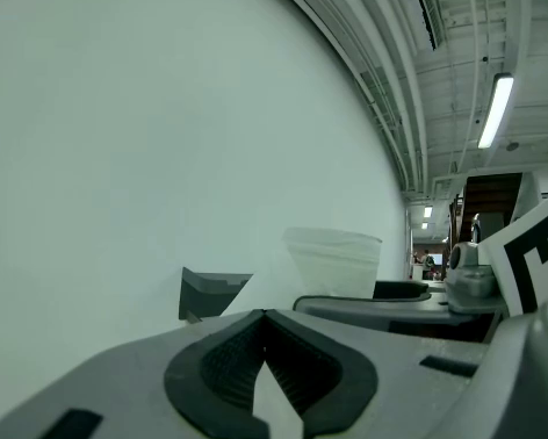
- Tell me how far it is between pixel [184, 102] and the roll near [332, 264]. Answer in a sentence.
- The distance of pixel [184, 102] from the roll near [332, 264] is about 0.386 m.
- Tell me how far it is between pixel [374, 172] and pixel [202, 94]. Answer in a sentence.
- The distance of pixel [374, 172] from pixel [202, 94] is about 1.482 m.
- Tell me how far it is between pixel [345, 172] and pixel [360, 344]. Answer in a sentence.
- The distance of pixel [345, 172] from pixel [360, 344] is about 0.919 m.
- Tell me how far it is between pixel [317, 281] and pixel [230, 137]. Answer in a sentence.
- The distance of pixel [317, 281] from pixel [230, 137] is about 0.365 m.
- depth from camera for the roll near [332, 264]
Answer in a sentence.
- From where the picture was taken, the roll near [332, 264] is about 0.119 m away.
